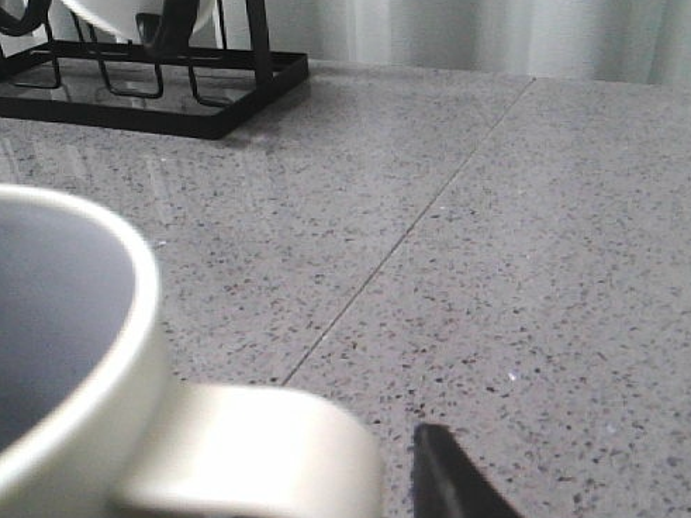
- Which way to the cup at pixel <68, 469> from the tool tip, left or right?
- From what I can see, left.
